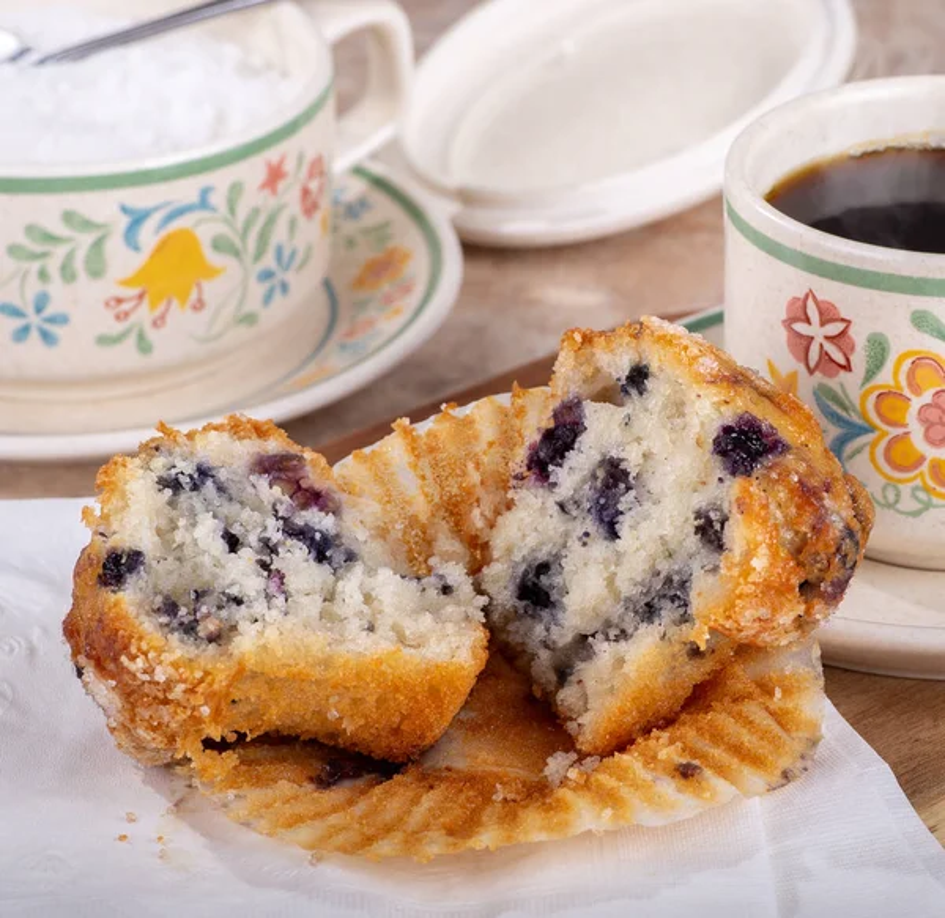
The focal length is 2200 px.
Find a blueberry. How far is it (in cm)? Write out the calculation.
Location: (293, 481)
Opposite edges: (257, 455), (336, 512)
Size in the image = sqrt((336 - 257)^2 + (512 - 455)^2) = 97 px
True size: about 1.5 cm
Depth = focal length * true size / size in the image = 2200 * 1.5 / 97 = 34.0 cm
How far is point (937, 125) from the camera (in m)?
0.375
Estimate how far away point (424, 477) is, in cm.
35.3
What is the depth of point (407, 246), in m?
0.482
